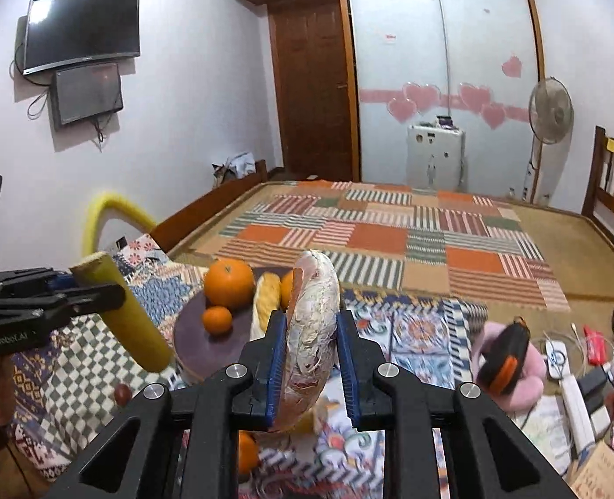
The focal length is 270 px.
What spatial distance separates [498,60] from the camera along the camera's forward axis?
1.214 metres

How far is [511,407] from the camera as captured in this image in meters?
0.276

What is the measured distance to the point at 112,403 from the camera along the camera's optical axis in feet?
0.648

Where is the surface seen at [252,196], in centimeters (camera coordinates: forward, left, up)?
(127.6, 26.3, 25.4)

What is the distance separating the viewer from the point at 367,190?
3.982ft

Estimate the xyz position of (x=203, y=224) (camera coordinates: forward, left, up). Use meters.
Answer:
(1.028, 0.412, 0.099)

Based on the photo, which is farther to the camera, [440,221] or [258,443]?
[440,221]

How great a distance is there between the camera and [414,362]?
9.29 inches

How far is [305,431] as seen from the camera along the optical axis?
17.0 centimetres

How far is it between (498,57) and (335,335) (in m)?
2.251

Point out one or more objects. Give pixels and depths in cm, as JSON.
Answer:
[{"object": "patchwork mat", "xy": [404, 231], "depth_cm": 85.6}, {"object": "peeled pomelo wedge", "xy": [265, 303], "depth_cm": 25.0}, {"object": "loose orange", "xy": [246, 452], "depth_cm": 14.6}, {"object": "pink pomelo segment", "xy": [312, 345], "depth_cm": 10.0}, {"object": "small orange", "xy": [217, 319], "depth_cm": 27.1}]

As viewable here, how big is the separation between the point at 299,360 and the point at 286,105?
2.918 meters

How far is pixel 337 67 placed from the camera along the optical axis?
2180 millimetres

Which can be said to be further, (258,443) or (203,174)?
(203,174)

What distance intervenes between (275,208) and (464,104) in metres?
1.591

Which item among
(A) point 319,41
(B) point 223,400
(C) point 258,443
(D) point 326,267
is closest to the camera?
(B) point 223,400

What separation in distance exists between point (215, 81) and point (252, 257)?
1.761 metres

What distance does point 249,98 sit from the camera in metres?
2.267
